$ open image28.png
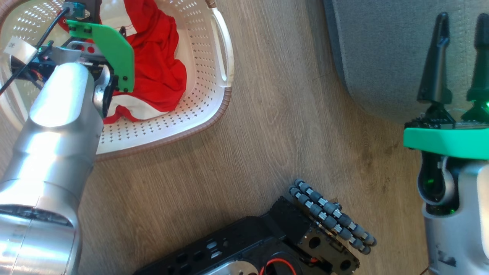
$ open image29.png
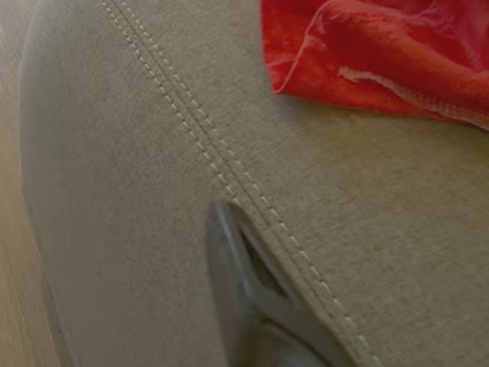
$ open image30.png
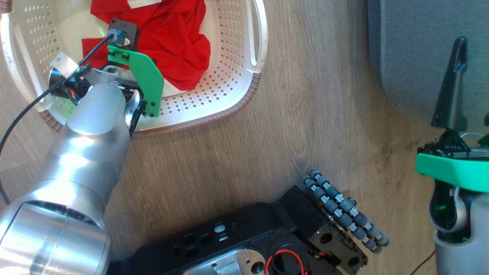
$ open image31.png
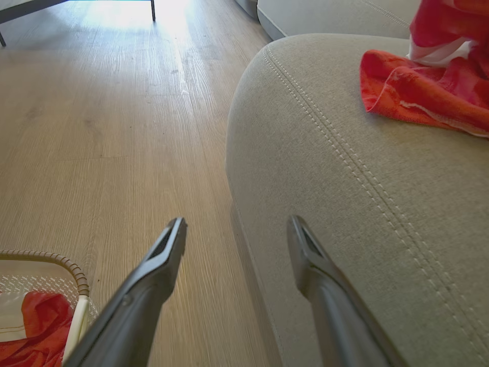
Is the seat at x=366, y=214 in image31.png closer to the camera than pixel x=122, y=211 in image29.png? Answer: Yes
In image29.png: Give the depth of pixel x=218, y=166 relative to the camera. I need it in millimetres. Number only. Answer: 230
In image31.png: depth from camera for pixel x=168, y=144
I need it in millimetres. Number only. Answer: 675
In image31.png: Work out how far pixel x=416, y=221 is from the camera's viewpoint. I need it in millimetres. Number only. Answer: 152
